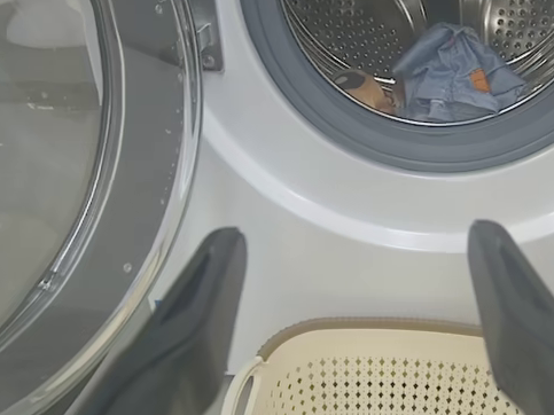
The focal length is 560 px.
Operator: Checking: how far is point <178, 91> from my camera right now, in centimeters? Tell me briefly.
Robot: In this image, the depth of point <178, 91> is roughly 31.4 centimeters.
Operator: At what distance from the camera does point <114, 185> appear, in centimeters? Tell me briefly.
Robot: Point <114, 185> lies at roughly 35.3 centimeters from the camera.
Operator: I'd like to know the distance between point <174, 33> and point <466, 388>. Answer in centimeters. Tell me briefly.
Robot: From point <174, 33> to point <466, 388> it is 44.2 centimeters.
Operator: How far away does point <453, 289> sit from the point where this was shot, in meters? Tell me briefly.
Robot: Relative to the camera, point <453, 289> sits at a depth of 0.523 meters.
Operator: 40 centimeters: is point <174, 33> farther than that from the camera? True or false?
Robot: False.
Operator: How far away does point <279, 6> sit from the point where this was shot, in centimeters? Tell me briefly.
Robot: Seen from the camera, point <279, 6> lies at a depth of 42.3 centimeters.
